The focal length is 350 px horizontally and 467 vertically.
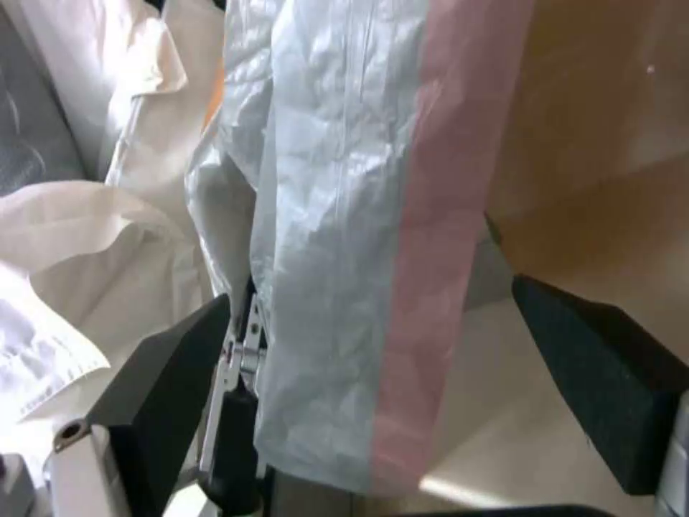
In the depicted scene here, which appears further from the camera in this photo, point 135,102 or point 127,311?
point 135,102

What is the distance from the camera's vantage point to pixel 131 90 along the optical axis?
0.538 meters

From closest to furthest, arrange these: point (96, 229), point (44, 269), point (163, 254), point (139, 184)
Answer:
point (44, 269), point (96, 229), point (163, 254), point (139, 184)

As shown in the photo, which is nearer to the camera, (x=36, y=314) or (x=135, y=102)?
(x=36, y=314)

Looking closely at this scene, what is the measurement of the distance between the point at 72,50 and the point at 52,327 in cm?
40.2

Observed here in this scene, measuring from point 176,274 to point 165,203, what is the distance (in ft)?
0.354

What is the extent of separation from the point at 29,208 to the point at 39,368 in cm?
12.0

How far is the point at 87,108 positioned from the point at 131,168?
0.534 feet

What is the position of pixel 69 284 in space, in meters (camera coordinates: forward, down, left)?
(0.362, 0.020, 0.290)

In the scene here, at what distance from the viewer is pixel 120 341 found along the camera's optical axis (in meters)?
0.412

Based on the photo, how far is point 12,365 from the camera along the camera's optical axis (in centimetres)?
33.9

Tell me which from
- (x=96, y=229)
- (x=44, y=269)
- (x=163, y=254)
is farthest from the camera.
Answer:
(x=163, y=254)

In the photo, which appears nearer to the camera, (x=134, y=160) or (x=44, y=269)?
(x=44, y=269)

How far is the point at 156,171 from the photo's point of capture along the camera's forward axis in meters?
0.521

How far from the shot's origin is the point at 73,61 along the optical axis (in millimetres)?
552

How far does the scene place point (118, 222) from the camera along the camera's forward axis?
37.7cm

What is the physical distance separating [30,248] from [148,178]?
0.212m

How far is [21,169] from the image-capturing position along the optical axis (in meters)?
0.487

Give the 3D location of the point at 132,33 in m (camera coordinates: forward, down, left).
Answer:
(0.561, -0.275, 0.346)

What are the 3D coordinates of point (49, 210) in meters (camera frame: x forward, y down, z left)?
(0.349, -0.037, 0.299)

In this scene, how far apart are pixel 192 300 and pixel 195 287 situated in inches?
0.54

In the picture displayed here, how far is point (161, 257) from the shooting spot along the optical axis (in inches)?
17.19

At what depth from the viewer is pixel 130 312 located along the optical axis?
1.373ft
